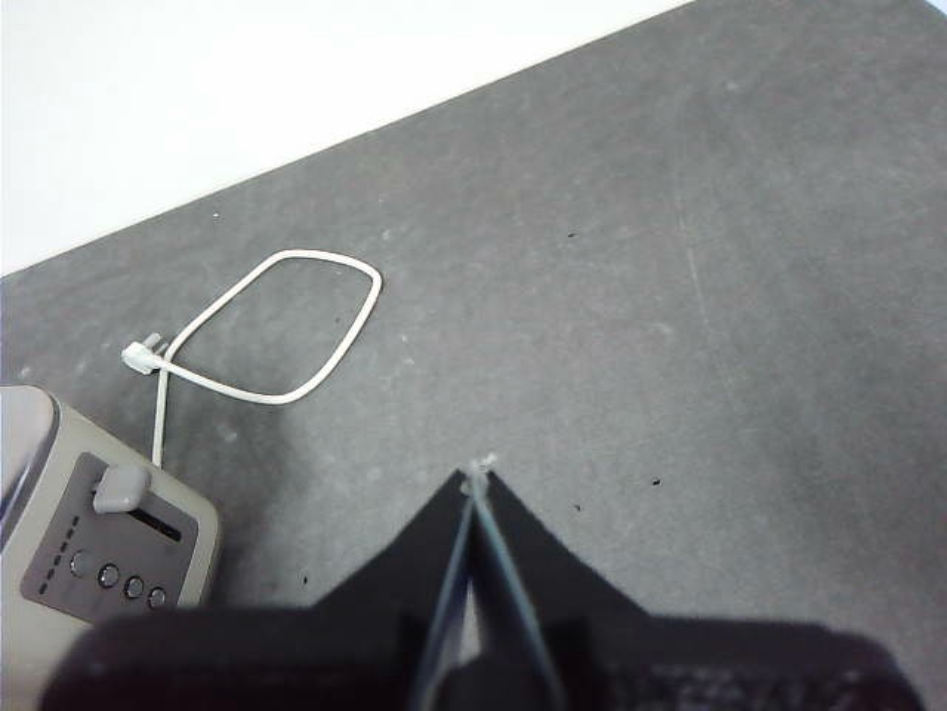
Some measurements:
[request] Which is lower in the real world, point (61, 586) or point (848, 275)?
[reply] point (848, 275)
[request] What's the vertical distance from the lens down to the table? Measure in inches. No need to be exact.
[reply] 16 inches
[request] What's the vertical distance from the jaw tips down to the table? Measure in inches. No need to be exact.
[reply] 11 inches
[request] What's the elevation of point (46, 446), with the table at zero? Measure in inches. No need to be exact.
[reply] 7 inches
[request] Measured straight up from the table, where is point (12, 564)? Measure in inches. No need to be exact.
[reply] 6 inches
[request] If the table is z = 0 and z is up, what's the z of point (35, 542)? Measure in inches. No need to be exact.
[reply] 6 inches
